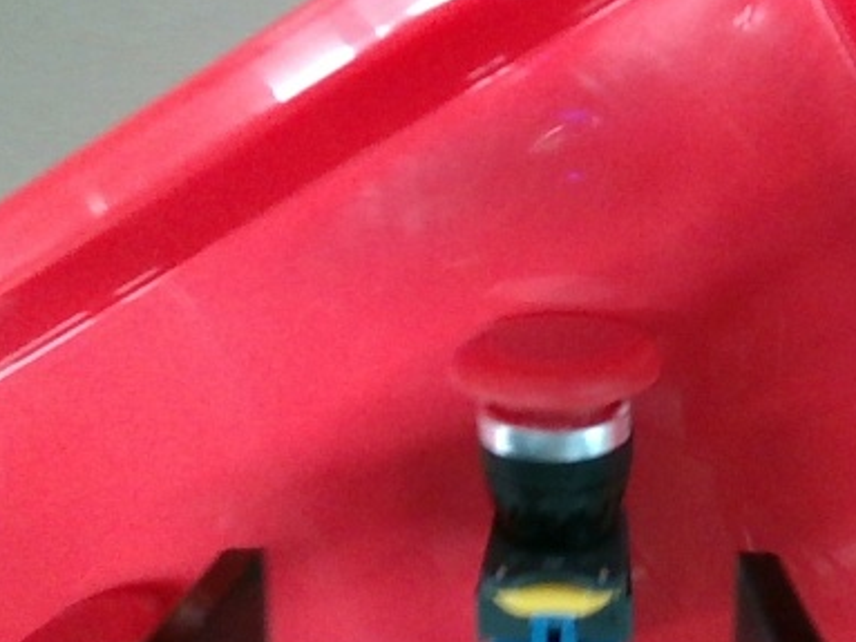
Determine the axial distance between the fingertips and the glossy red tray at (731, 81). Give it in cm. approx. 1.3 cm
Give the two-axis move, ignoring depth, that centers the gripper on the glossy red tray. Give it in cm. right: 4.4 cm, then up: 9.4 cm
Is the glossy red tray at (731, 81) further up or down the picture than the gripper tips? up
